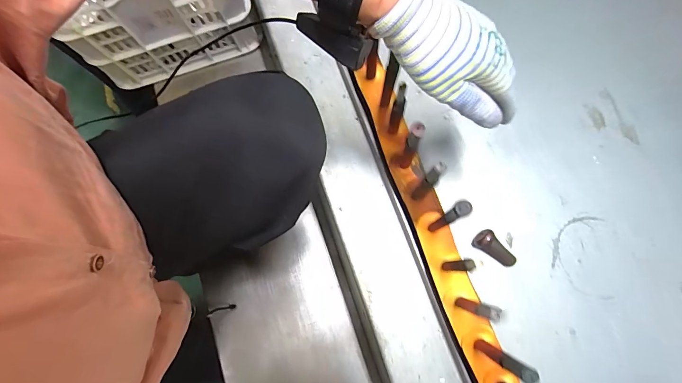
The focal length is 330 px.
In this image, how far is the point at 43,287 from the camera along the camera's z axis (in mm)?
185

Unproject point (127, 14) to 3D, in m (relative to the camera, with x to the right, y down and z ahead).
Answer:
(-0.371, -0.308, 0.576)

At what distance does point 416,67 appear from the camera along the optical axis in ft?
0.927

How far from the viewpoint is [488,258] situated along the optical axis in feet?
1.551

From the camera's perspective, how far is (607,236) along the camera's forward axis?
475 millimetres

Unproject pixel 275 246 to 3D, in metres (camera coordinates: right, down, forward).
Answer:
(-0.134, 0.113, 0.677)

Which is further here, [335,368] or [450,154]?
[335,368]

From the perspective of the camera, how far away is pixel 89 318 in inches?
8.48

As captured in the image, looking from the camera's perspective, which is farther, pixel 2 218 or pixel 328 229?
pixel 328 229

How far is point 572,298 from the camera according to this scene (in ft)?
1.491

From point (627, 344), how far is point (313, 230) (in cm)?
50.8

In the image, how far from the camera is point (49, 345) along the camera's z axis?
0.184m

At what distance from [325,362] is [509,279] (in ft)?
1.146

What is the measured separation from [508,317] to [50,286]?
489 millimetres

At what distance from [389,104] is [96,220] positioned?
38.6 centimetres

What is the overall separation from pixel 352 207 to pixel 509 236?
22.9 centimetres

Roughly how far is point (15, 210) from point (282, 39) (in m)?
0.478

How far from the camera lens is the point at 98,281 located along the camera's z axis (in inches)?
8.98

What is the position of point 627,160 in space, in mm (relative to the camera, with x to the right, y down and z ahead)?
(434, -47, 503)

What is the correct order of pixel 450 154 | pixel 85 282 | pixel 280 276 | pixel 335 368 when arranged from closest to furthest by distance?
pixel 85 282
pixel 450 154
pixel 335 368
pixel 280 276

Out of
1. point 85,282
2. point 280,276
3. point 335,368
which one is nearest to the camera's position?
point 85,282

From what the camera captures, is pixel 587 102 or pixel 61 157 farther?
pixel 587 102

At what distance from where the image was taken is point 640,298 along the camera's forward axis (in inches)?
17.86
